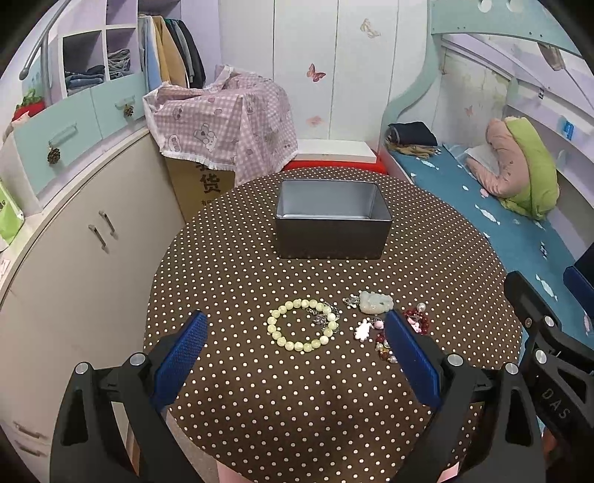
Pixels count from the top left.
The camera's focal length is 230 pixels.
- How far into the scene is the spot at (404, 138), counting from the camera (cm)?
- about 125.6cm
- what is distance of the round polka-dot table located at (260, 390) to the camera
Give it in cm.
- about 19.5cm
- Of the pink checked cloth located at (223, 126) and the spot at (208, 70), is the latter farther from the camera? Reply YES or NO.
- YES
- Is the camera more than 10cm away from the pale jade pendant located at (376, 301)? Reply YES or NO.
- YES
- Need to know if the spot at (147, 246) is further from the camera than the white board located at (334, 156). Reply YES or NO.
- NO
- What's the depth of the spot at (370, 382) in this frame (cm)?
- about 19.8cm
- Kindly provide the distance between the pale jade pendant located at (376, 301) and the round polka-dot table located at (260, 390). Give it in cm.
- about 16.4cm
- Give the depth of the spot at (425, 350) relative to the camera. Give it in cm.
- about 7.4cm
